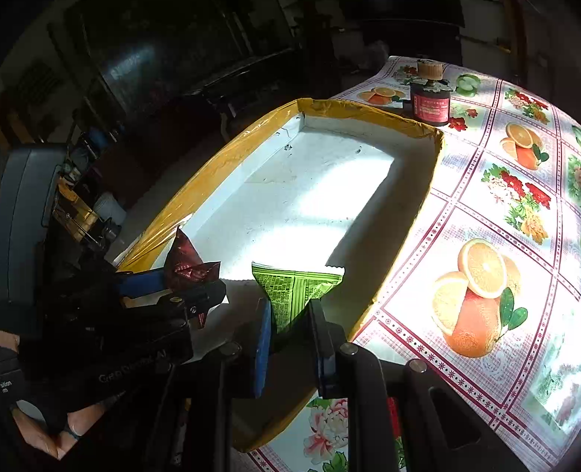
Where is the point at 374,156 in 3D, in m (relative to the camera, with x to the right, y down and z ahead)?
(0.089, -0.085, 0.221)

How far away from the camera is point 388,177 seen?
0.652 feet

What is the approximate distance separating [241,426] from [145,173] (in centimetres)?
282.1

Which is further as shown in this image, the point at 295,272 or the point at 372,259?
the point at 372,259

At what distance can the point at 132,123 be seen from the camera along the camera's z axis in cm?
189.2

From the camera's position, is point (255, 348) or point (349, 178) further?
point (349, 178)

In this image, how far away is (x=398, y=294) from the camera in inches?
5.33

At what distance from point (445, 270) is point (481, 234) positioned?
0.170ft

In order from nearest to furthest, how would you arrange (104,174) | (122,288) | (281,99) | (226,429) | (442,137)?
(226,429) → (122,288) → (442,137) → (281,99) → (104,174)

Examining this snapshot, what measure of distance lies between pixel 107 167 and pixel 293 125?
8.779 ft

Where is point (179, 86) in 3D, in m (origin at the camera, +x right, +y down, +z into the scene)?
(-1.338, -1.838, 2.094)

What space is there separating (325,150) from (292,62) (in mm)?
1727

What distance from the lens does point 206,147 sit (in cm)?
235.2

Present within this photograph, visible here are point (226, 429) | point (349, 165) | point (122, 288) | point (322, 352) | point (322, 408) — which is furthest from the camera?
point (349, 165)

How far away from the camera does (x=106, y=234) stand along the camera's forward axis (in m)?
1.861

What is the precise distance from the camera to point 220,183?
0.752ft

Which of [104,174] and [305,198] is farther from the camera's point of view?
[104,174]

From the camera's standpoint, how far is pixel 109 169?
188.5 cm

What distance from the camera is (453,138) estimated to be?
0.696ft

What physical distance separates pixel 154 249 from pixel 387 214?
20.4 cm

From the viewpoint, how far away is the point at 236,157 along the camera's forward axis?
232 millimetres

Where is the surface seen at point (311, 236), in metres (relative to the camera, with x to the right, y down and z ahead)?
(0.017, 0.000, 0.184)

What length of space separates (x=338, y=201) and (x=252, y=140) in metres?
0.121
